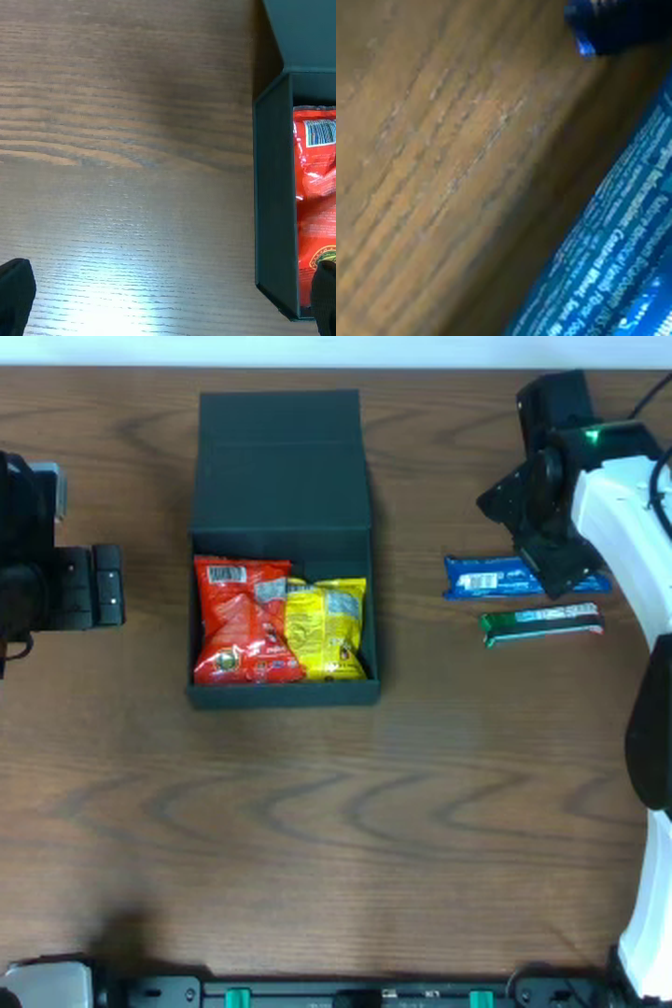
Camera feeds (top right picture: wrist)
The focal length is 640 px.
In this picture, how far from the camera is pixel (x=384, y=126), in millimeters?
about 159mm

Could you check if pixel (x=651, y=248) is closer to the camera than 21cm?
yes

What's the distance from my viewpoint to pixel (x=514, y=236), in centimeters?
about 15.7cm

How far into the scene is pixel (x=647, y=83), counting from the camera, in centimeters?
about 13.9cm

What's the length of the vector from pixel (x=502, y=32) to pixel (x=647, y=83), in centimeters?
about 3.5cm

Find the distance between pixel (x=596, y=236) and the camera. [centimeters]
about 12.2cm

